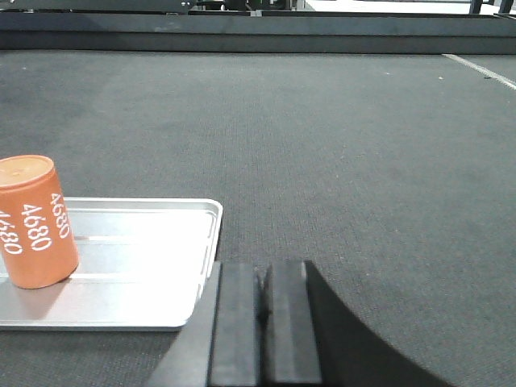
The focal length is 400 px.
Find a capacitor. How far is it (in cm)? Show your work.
Location: (35, 222)
Opposite edges: (14, 156), (48, 286)
Size in pixels = sqrt((48 - 14)^2 + (286 - 156)^2) = 134 px
True size: about 9.3 cm
Depth = focal length * true size / size in pixels = 400 * 9.3 / 134 = 27.8 cm
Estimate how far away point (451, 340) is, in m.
0.25
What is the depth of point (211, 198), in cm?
39.1
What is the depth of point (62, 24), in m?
0.91
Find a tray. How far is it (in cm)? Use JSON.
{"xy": [138, 275], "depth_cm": 29.4}
